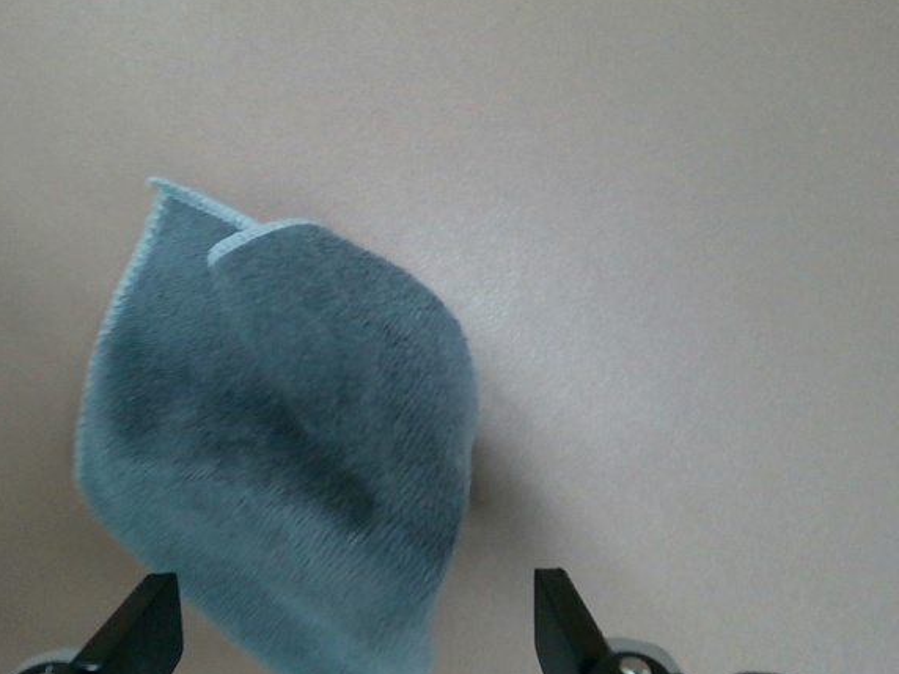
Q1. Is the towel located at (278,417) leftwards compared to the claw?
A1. Yes

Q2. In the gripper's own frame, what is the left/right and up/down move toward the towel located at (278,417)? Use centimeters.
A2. Left by 3.1 cm / up by 3.3 cm

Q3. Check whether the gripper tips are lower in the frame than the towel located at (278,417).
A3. Yes

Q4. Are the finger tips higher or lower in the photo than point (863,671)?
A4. Higher

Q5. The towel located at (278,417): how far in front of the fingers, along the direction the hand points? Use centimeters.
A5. 5.2 cm

